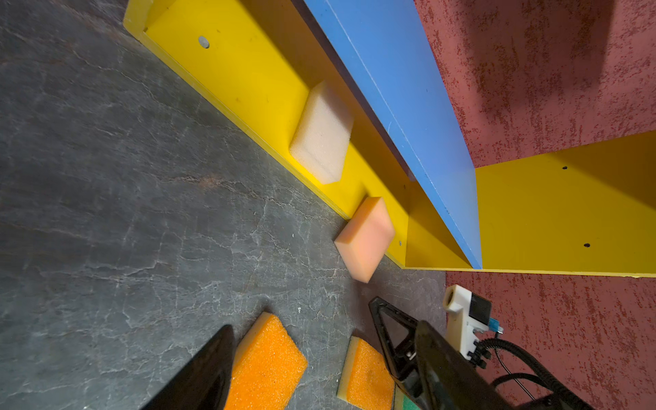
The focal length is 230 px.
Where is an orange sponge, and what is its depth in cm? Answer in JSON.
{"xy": [365, 389], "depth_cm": 30.5}
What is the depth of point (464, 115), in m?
0.52
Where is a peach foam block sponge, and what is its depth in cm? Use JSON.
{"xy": [363, 241], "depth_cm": 32.2}
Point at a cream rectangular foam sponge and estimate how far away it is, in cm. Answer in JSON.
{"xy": [319, 144], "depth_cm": 27.4}
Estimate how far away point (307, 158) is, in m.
0.27
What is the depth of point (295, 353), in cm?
23.0
